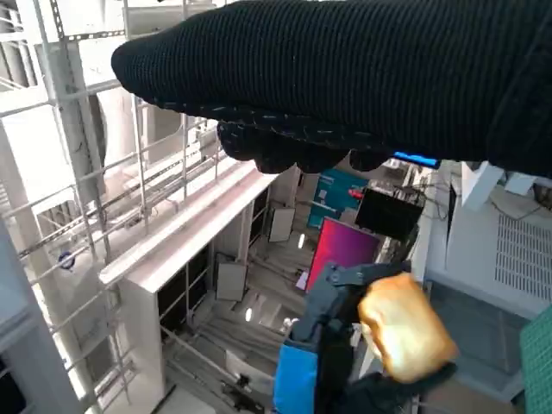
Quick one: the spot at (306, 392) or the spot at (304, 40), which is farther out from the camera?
the spot at (306, 392)
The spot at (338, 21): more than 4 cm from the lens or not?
yes
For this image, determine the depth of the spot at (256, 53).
~7.2 cm
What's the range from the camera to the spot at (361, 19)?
~6.8 cm
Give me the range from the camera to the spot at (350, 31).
~6.9 cm
